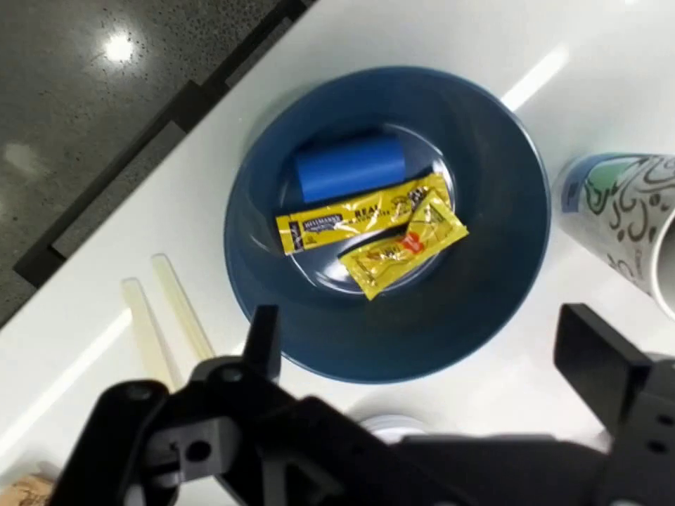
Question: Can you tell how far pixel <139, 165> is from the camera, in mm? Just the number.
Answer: 1132

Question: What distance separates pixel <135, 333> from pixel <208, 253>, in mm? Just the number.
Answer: 75

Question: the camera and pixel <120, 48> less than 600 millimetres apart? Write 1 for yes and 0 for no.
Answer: 0

